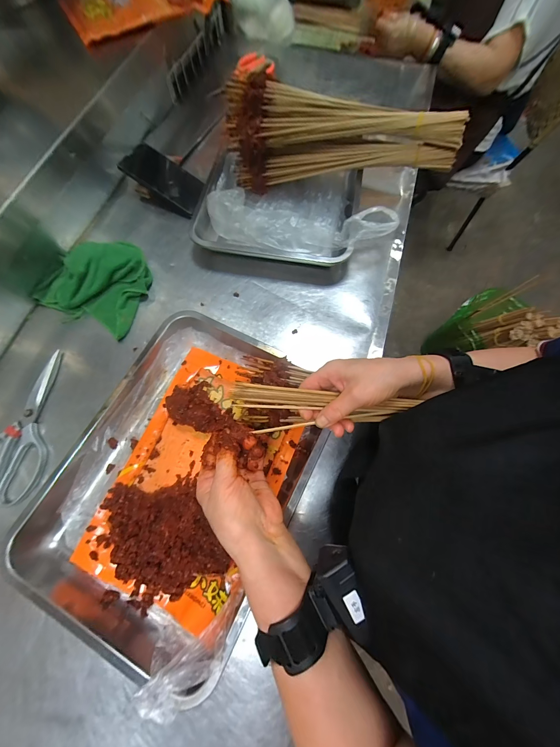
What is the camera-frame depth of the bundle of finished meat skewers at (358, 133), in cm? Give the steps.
Opposite edges: (225, 102), (454, 162)
Actual size across the line of sight ≈ 43.5 cm
Apparent size = √((454 − 225)² + (162 − 102)²) = 237 px
Focal length ≈ 270 px
Depth = focal length × actual size / apparent size = 270 × 43.5 / 237 = 49.6 cm
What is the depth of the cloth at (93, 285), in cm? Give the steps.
Opposite edges: (39, 287), (130, 329)
Actual size across the line of sight ≈ 17.3 cm
Apparent size = √((130 − 39)² + (329 − 287)²) = 100 px
Depth = focal length × actual size / apparent size = 270 × 17.3 / 100 = 46.7 cm
